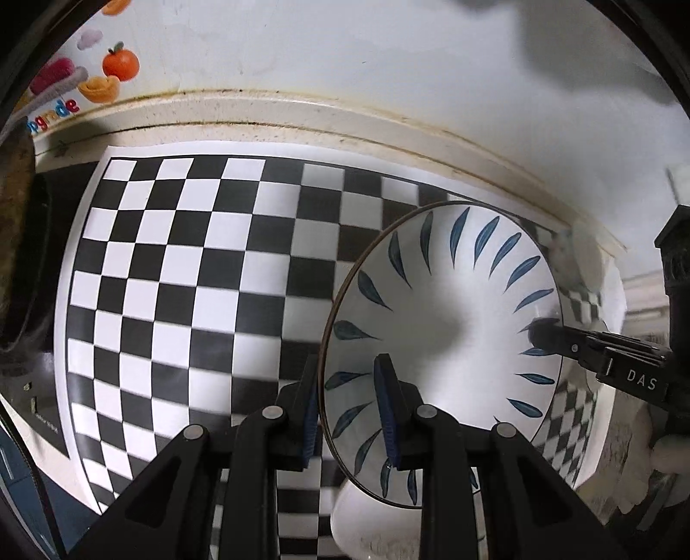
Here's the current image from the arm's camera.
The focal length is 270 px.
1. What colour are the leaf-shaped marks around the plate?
Dark blue.
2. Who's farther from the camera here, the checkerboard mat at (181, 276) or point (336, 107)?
point (336, 107)
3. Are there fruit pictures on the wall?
Yes, there are.
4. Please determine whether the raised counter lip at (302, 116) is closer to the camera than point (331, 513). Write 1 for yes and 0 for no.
0
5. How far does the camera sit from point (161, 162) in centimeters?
21.8
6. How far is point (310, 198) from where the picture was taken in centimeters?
24.9
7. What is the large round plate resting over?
The plate is over a black and white checkered sheet.
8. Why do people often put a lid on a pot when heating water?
A lid keeps heat in, so the water boils faster.
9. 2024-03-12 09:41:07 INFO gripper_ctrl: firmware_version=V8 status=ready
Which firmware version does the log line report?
The log line reports firmware version V8.
